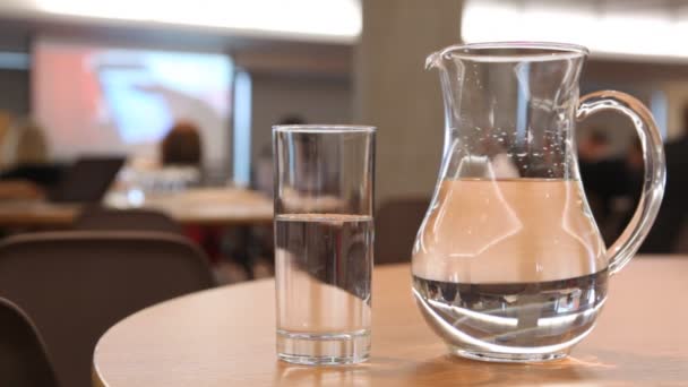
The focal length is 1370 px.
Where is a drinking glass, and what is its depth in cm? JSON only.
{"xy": [323, 241], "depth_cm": 87.8}
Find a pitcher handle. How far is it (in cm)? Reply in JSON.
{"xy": [648, 177], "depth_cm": 93.7}
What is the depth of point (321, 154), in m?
0.89
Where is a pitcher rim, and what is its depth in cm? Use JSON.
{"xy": [515, 57], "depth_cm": 90.1}
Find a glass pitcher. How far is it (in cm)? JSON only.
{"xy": [521, 204], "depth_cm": 87.4}
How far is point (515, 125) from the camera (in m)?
0.90
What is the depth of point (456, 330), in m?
0.89
